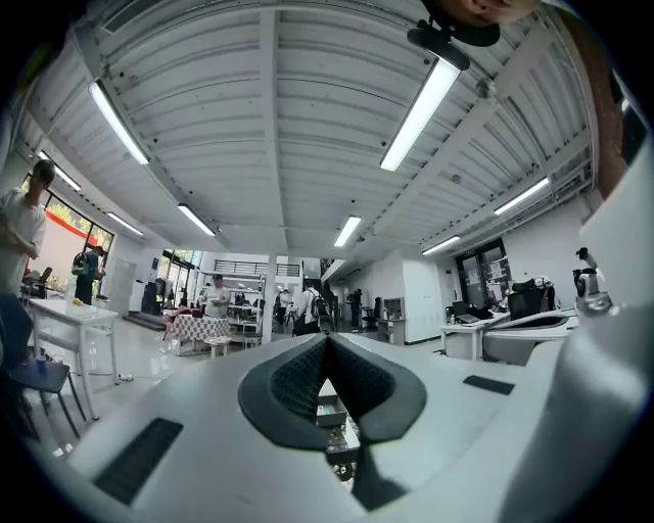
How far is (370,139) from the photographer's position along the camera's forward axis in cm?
154.8

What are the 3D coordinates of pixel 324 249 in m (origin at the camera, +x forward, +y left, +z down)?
(5.052, 0.028, -0.296)

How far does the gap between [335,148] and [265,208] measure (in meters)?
1.862

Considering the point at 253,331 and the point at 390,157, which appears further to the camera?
the point at 253,331

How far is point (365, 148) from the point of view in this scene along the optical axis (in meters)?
1.680

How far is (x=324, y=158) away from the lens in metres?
1.864

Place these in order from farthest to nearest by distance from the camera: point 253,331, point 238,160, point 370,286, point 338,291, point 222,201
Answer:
1. point 338,291
2. point 370,286
3. point 253,331
4. point 222,201
5. point 238,160

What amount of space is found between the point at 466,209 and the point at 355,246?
10.116 ft

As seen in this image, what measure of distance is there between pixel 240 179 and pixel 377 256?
4.637 m

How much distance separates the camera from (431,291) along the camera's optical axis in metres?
4.176

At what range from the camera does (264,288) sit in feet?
14.135

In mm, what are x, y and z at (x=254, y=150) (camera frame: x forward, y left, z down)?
(1672, 919, -1417)

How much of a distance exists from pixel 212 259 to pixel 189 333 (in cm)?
520.4

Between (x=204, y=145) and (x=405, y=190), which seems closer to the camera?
(x=204, y=145)

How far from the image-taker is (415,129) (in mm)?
1017

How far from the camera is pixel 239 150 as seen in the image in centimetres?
163.8

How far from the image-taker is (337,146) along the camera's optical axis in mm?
1678
